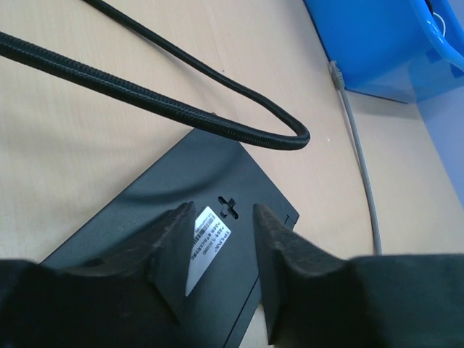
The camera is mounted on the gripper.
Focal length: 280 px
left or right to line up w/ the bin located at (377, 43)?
In this image, the bin located at (377, 43) sits on the gripper's right.
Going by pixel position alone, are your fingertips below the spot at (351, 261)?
No.
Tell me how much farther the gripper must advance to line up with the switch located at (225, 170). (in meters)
Along the tool axis, the switch located at (225, 170) sits beyond the tool tip by 0.037m.
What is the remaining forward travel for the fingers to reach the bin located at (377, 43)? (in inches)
Along the tool axis, the bin located at (377, 43) sits beyond the tool tip by 10.4in.
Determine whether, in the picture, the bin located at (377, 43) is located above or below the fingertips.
The bin located at (377, 43) appears above the fingertips in the picture.
